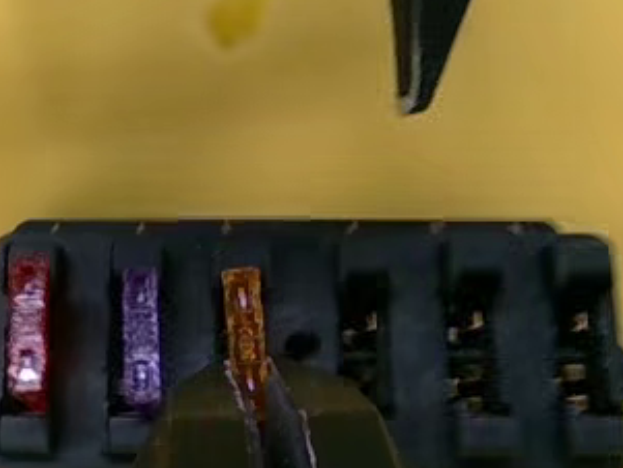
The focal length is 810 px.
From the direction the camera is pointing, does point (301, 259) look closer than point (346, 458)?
No

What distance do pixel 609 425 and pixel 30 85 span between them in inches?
4.35

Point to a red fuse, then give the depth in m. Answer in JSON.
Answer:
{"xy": [27, 336], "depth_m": 0.102}

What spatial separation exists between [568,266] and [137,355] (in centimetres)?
6.0

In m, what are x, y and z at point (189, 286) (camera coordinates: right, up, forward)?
(-0.017, -0.008, 0.113)

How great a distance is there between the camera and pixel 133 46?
0.494 feet

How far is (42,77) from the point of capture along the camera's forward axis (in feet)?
0.48

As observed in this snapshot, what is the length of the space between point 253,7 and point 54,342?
79 millimetres

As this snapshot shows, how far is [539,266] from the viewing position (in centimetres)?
12.1

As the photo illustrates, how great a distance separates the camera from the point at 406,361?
11.3cm

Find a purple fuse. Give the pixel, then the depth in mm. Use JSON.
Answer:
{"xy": [139, 336], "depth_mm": 106}

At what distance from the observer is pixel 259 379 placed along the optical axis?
3.94 inches

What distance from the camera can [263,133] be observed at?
0.15 m

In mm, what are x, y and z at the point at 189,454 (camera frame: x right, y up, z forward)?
(-11, -20, 70)

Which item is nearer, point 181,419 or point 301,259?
point 181,419

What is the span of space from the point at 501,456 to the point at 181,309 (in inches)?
1.87

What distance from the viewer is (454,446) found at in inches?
4.30

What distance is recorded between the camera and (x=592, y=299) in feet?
0.39
